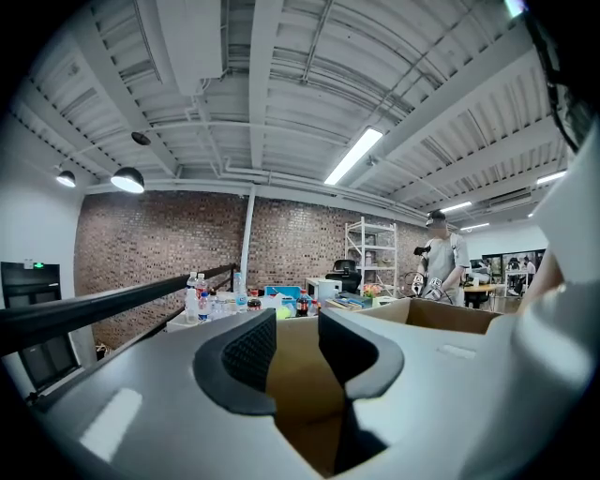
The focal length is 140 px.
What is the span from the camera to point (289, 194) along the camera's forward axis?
9.687 ft

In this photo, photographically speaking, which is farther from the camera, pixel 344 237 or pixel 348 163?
pixel 344 237

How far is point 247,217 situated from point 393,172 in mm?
3095

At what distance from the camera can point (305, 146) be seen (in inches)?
83.26

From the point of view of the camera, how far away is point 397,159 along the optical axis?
2139 mm

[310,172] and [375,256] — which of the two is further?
[375,256]

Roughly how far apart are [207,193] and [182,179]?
24.33 inches

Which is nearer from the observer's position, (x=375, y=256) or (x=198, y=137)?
(x=198, y=137)

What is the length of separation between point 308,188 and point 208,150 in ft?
7.024

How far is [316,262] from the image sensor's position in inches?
117.05

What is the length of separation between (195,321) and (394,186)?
13.498 feet

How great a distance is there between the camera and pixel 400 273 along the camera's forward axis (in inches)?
139.05

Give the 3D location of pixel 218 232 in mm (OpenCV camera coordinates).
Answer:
(-1572, -125, 2518)

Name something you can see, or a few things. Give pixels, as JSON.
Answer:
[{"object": "person", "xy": [442, 262]}]

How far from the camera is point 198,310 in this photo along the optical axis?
49.4cm

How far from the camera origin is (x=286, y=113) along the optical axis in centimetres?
150.7

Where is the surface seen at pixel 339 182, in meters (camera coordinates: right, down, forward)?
(0.890, -1.287, 2.995)

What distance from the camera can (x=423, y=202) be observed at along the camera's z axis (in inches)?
138.52
